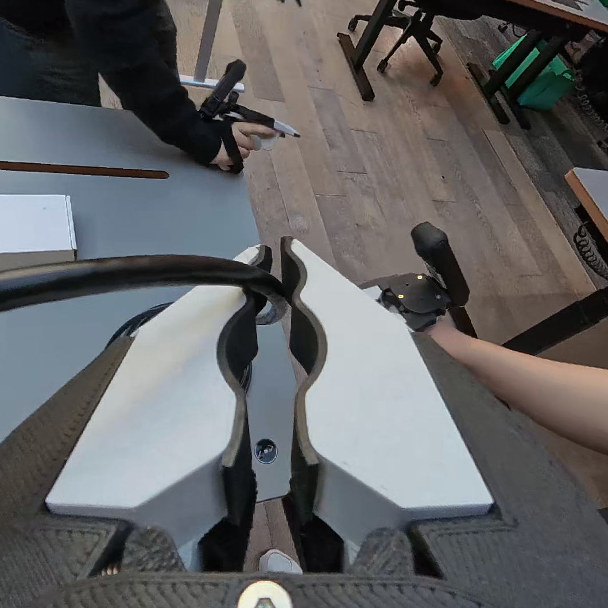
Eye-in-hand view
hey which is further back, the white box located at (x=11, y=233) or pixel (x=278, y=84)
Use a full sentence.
When the white box located at (x=11, y=233) and pixel (x=278, y=84) are compared by camera distance, the farther is pixel (x=278, y=84).
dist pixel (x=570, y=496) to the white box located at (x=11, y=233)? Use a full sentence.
Between pixel (x=570, y=496) and the white box located at (x=11, y=233), the distance is 29.0 inches.
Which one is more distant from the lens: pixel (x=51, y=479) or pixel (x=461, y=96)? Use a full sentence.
Checking pixel (x=51, y=479) against pixel (x=461, y=96), the farther from the camera turns out to be pixel (x=461, y=96).
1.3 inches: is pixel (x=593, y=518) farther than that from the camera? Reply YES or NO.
YES
